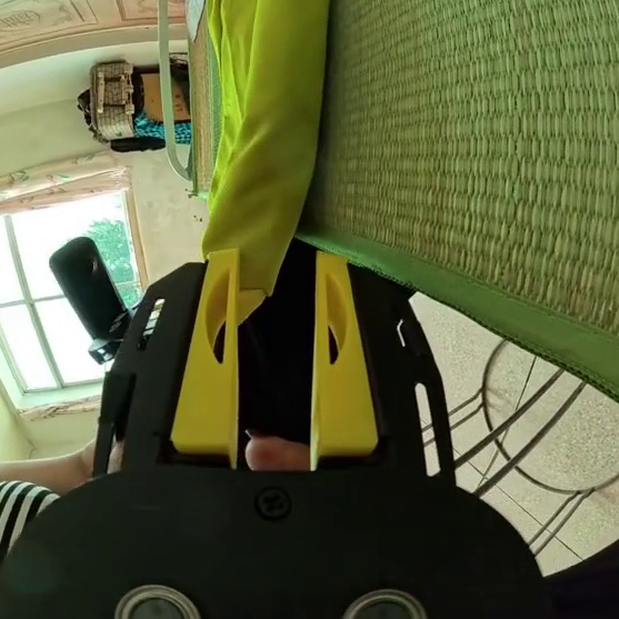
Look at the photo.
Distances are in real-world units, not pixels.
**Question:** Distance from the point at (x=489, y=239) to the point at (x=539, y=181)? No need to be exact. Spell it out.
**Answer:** Four centimetres

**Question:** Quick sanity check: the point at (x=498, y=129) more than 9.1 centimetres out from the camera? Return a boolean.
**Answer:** True

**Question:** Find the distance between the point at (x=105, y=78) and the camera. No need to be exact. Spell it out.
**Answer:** One hundred seventy-seven centimetres

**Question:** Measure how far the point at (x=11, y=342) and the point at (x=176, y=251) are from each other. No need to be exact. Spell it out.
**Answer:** Two hundred ninety-three centimetres

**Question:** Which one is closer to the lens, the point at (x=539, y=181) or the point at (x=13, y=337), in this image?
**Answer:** The point at (x=539, y=181)

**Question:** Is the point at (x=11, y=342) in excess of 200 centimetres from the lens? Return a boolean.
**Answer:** True

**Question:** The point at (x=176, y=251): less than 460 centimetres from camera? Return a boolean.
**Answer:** True

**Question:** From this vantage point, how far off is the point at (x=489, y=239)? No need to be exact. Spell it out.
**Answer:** Sixteen centimetres

